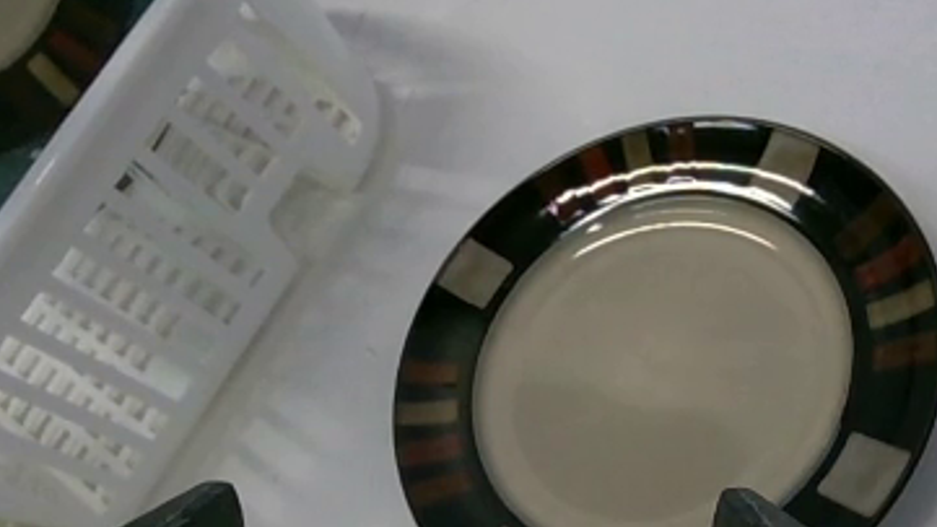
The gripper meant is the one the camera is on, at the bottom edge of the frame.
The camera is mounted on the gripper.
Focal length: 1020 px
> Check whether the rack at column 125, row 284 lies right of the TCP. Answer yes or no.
No.
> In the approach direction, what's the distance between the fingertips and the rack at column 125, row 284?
10 inches.
